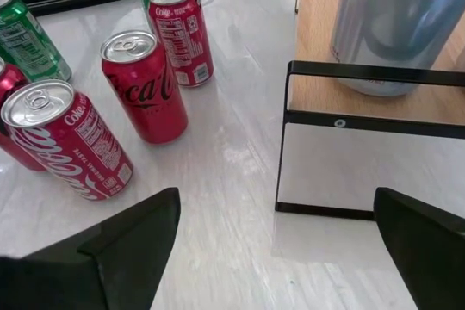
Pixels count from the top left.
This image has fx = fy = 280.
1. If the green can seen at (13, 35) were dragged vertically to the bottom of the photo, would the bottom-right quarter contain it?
No
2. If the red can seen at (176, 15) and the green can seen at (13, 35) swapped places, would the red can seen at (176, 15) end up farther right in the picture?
No
